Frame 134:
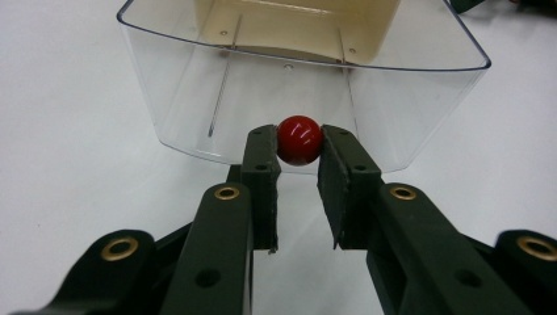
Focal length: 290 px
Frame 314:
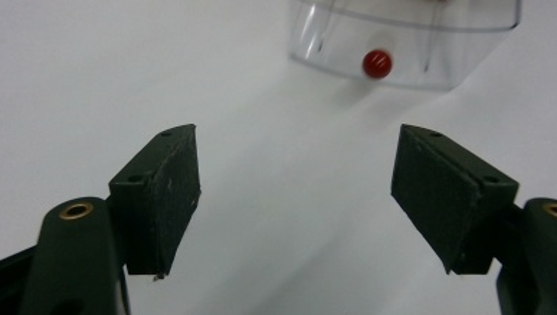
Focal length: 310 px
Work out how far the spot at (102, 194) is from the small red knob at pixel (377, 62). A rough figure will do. 17 centimeters
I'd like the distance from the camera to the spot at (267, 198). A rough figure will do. 18 centimeters
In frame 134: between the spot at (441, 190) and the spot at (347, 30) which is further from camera the spot at (347, 30)
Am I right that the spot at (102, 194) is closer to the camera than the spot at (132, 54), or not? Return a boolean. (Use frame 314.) true
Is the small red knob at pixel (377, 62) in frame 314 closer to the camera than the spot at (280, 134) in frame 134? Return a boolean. false
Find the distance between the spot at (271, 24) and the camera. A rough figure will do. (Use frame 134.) 23 centimeters
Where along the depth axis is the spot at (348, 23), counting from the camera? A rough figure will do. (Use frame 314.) 25 centimeters
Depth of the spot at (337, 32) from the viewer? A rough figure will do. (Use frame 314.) 24 centimeters
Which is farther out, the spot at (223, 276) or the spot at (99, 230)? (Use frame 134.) the spot at (99, 230)
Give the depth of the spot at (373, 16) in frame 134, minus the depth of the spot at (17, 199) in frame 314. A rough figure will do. 4 centimeters
